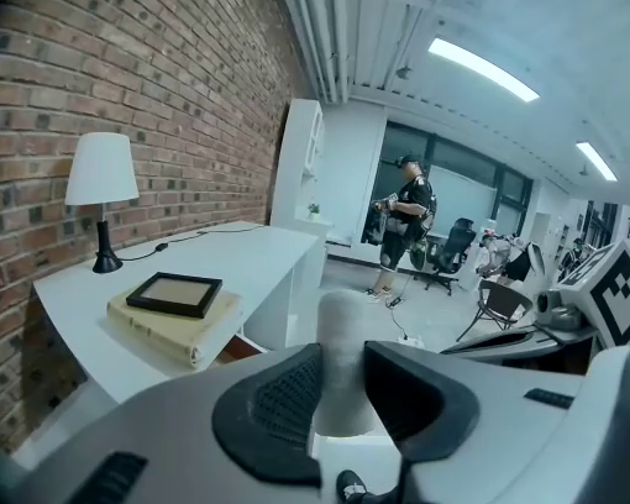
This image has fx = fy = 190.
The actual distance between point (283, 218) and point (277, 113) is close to 0.97 metres.
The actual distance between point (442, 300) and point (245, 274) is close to 2.60 metres.
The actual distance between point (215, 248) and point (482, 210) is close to 4.43 metres.
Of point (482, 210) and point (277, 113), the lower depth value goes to point (277, 113).
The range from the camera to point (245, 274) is 0.56 metres.
